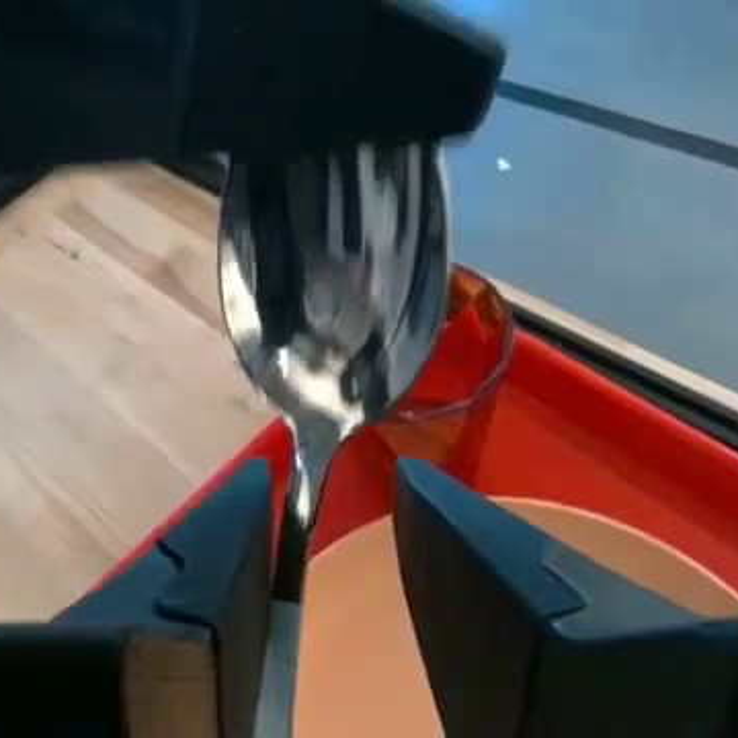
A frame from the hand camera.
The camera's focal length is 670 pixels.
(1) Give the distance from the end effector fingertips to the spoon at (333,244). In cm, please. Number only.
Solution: 3.9
